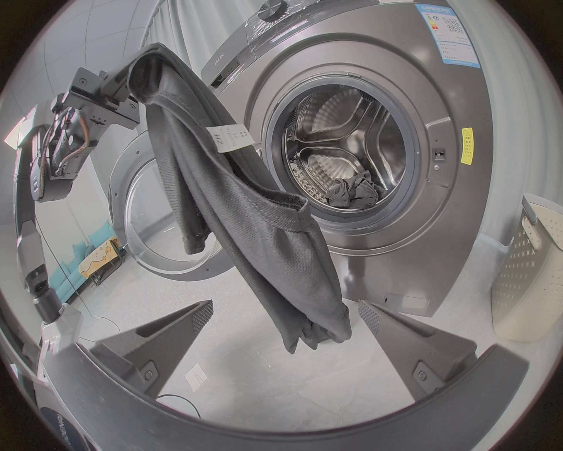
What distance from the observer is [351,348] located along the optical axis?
35.0cm

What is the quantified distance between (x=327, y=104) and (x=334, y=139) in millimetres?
132

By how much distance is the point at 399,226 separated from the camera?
0.850 feet

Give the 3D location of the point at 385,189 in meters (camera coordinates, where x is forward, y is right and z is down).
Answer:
(0.445, 0.346, -0.121)

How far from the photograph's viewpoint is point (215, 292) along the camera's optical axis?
727 mm

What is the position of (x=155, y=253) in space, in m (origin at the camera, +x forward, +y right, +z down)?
(0.365, -0.374, 0.084)

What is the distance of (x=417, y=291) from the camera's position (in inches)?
11.55

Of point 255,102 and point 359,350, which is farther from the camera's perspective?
point 359,350

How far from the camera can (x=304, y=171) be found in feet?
2.068

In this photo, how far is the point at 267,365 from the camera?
375 millimetres

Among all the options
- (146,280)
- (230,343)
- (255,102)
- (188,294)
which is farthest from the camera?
(146,280)

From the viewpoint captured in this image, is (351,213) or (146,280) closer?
(351,213)

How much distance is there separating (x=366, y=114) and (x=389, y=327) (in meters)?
0.566

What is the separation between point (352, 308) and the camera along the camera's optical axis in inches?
18.22

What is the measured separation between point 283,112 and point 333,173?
35.8 centimetres

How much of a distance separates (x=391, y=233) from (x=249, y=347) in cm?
56.1

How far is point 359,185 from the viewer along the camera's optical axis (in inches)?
15.66
